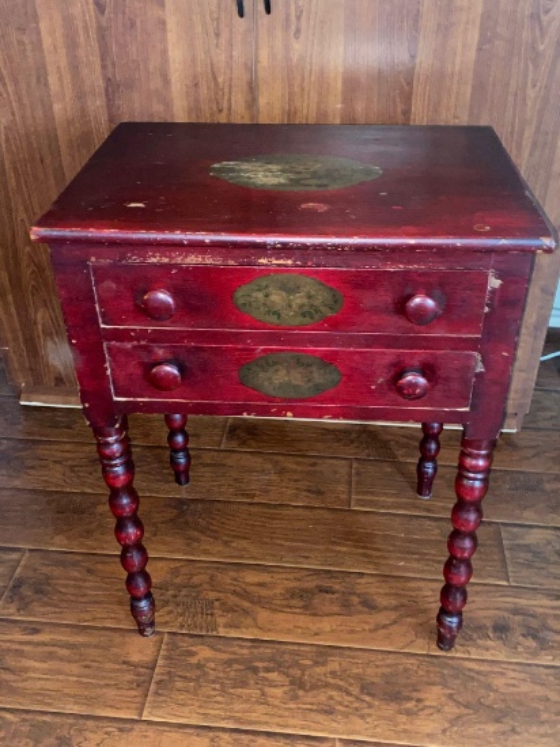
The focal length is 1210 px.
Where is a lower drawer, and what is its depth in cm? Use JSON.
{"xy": [291, 375], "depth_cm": 143.1}
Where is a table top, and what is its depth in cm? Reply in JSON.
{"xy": [301, 188], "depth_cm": 144.4}
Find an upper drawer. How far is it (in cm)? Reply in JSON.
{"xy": [292, 299], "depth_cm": 137.3}
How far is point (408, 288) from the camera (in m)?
1.360
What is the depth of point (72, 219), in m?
1.369
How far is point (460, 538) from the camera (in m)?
1.558
